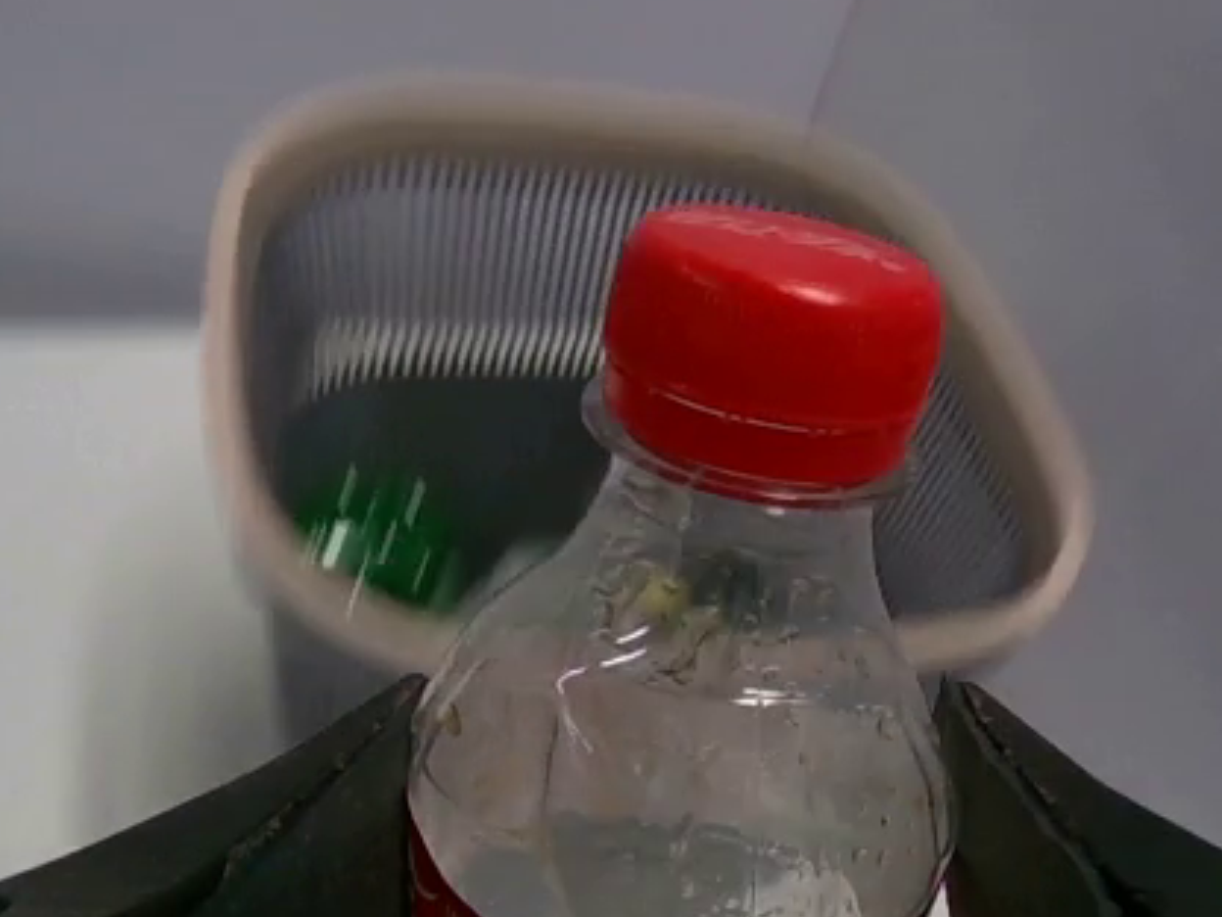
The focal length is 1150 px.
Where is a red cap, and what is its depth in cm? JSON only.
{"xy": [771, 336], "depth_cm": 9.5}
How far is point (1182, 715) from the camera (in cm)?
53.5
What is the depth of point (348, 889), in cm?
10.9
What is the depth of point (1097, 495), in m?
0.578
